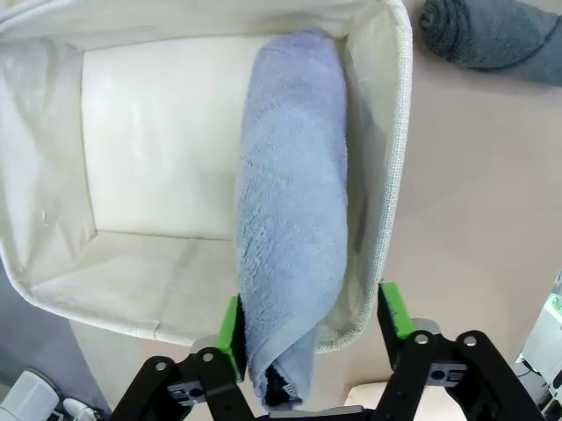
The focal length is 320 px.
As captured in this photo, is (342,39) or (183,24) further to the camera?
(342,39)

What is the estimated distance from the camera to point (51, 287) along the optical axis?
8.39 inches

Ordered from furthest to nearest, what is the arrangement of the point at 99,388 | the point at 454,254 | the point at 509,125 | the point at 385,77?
1. the point at 99,388
2. the point at 454,254
3. the point at 509,125
4. the point at 385,77

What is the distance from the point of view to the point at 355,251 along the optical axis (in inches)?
7.99

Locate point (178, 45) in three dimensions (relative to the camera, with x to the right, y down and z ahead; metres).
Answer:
(-0.091, -0.152, 0.249)

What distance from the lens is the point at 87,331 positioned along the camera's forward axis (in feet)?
5.139

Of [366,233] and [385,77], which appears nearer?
[385,77]

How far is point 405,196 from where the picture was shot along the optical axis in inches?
11.69

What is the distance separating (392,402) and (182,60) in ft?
0.947

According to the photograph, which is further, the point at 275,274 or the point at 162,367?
the point at 275,274

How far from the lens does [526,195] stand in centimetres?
28.9

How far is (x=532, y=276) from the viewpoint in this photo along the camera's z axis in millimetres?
329

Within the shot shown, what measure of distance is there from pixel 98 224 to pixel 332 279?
11.43 inches

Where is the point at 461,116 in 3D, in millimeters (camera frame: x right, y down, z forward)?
(178, -95, 265)

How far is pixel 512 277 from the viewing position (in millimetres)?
329

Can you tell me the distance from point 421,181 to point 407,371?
247 millimetres

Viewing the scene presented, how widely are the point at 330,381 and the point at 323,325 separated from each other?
254 mm

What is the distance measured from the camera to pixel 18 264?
19.9 cm

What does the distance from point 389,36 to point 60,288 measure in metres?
0.292

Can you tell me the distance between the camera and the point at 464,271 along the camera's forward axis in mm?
327

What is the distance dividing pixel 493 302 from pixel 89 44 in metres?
0.548

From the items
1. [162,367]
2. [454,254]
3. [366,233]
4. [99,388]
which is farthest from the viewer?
[99,388]

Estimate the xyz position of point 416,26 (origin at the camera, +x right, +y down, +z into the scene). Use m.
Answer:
(0.126, -0.171, 0.237)
